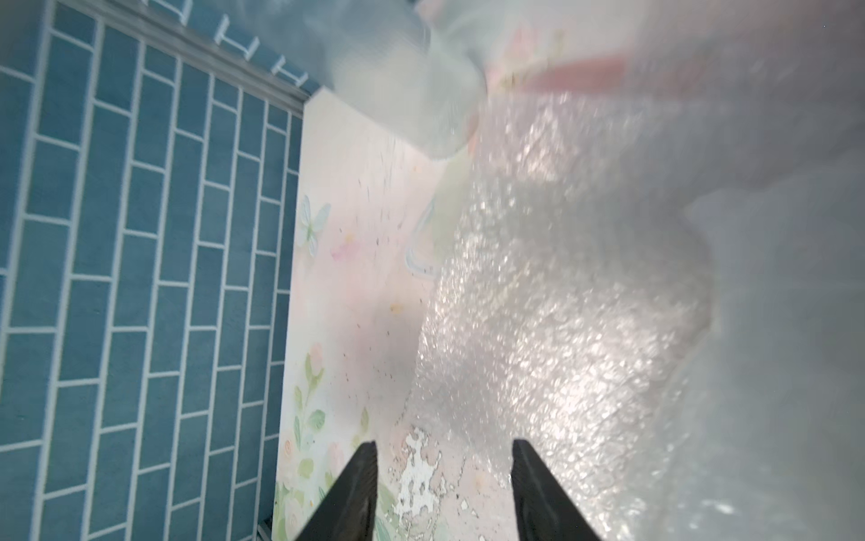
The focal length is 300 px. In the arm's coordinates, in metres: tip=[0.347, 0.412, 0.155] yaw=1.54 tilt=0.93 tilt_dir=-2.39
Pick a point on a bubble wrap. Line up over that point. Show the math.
Bubble wrap: at (569, 323)
Spot straight below the gripper: (586, 390)
Error right in the picture ≈ -0.008 m
Error up in the picture ≈ 0.040 m
Picture right, in the arm's axes = (cos(yaw), sin(yaw)) = (cos(1.54), sin(1.54)) = (0.031, 1.000)
Picture up, in the arm's axes = (-sin(yaw), cos(yaw)) = (-1.000, 0.031)
Move = error right × picture right + error up × picture up = -0.008 × (0.031, 1.000) + 0.040 × (-1.000, 0.031) = (-0.040, -0.007) m
Target = tip + move = (0.347, 0.412) + (-0.040, -0.007) = (0.307, 0.405) m
Distance to move = √((-0.040)² + (-0.007)²) = 0.041 m
Already lined up (within 0.02 m)? 0.041 ≥ 0.02, so no
